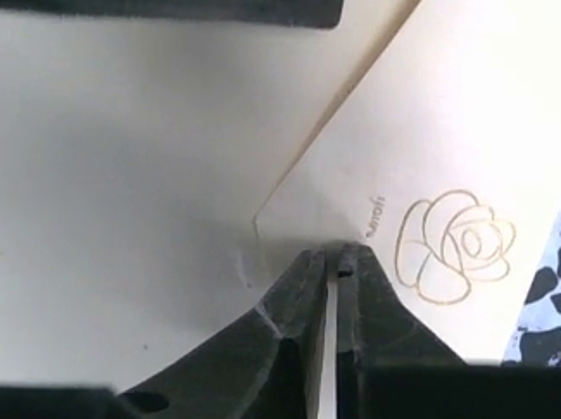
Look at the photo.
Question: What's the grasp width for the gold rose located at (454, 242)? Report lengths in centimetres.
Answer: 2.3 cm

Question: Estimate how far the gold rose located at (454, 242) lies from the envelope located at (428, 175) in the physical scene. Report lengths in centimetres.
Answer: 1.6 cm

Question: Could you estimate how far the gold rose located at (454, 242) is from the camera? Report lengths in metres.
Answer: 0.152 m

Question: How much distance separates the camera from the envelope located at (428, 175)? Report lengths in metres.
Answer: 0.145 m

